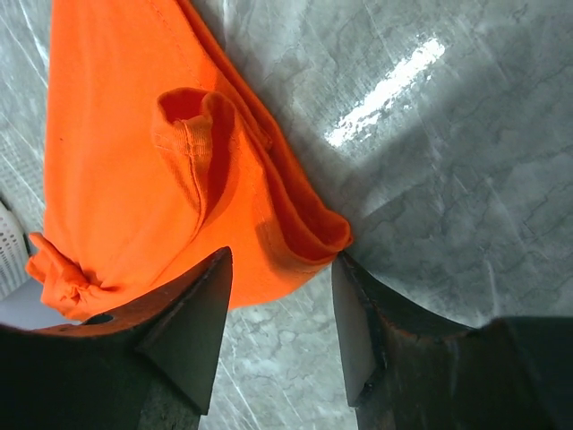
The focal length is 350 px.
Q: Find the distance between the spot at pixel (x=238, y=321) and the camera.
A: ~24.2cm
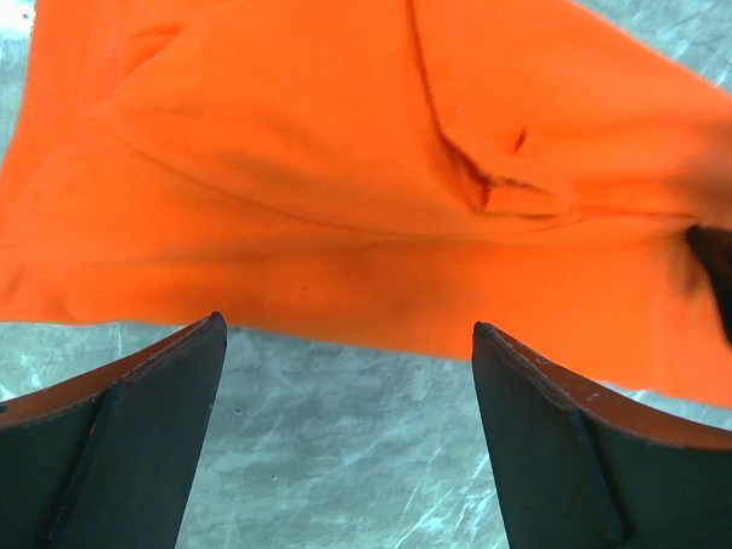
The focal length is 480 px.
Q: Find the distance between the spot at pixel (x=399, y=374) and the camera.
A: ~25.5cm
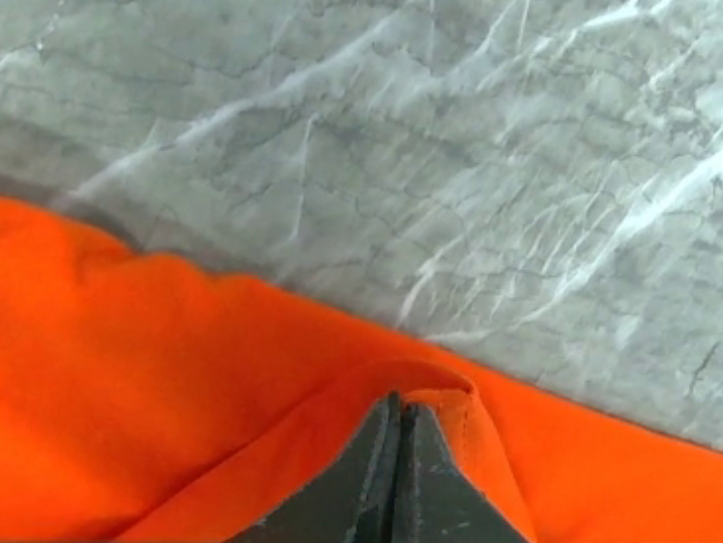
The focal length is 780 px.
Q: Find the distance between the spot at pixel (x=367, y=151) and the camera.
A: ~17.9cm
